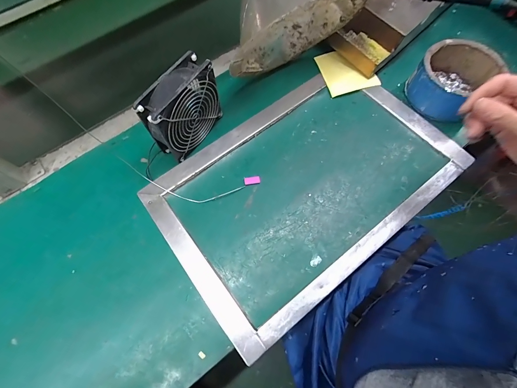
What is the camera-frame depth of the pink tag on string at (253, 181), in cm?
40.4
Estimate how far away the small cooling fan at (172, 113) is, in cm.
38.3
